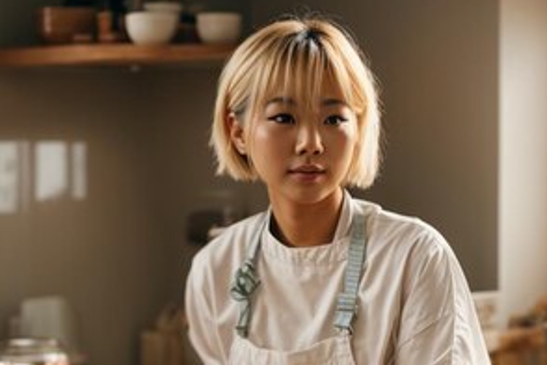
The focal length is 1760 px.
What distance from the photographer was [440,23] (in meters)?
4.63

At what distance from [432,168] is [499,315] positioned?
44 centimetres

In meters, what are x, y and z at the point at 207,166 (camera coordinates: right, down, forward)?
(-0.18, -0.04, 4.92)

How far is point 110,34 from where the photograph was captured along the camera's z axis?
14.6 feet

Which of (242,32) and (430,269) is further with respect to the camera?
(242,32)

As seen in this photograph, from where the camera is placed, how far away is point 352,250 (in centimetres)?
316

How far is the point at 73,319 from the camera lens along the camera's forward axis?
183 inches

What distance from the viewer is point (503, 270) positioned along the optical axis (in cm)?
452

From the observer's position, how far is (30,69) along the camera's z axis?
15.2ft

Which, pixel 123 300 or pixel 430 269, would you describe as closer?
pixel 430 269

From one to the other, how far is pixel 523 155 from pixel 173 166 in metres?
1.00

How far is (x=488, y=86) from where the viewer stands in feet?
14.9

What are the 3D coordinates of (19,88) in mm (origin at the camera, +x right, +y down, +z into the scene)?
(-661, -244, 4602)

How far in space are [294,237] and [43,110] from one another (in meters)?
1.62

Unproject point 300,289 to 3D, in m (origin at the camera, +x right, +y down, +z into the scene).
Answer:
(0.05, 0.19, 3.20)

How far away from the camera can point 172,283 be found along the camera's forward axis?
5.01m

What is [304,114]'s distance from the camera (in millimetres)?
3112

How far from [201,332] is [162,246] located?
5.28 ft

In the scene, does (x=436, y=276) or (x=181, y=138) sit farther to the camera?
(x=181, y=138)

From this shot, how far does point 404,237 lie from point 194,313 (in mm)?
511

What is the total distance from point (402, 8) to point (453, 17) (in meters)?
0.16
